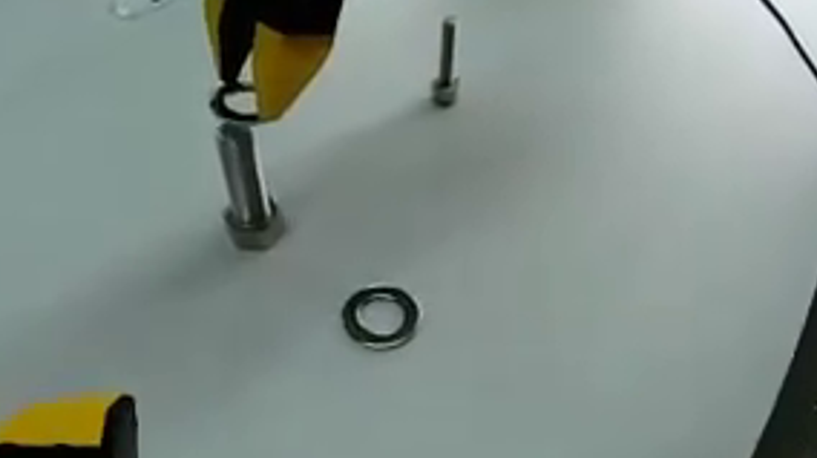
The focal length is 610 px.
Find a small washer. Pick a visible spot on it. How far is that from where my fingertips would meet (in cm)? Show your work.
Where the fingertips would meet: pixel (476, 425), depth ≈ 11.6 cm
Small washer: pixel (363, 298), depth ≈ 27.2 cm
Ahead = object depth - fingertip depth = 27.2 - 11.6 = 15.6 cm
Right of the fingertips ≈ -4.8 cm
Down from the fingertips ≈ 1.4 cm
Straight-line distance = √(ahead² + right² + down²) = √(15.6² + (-4.8)² + 1.4²) = 16.4 cm
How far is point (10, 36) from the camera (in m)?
0.458
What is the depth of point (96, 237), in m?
0.282
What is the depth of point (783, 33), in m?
0.578
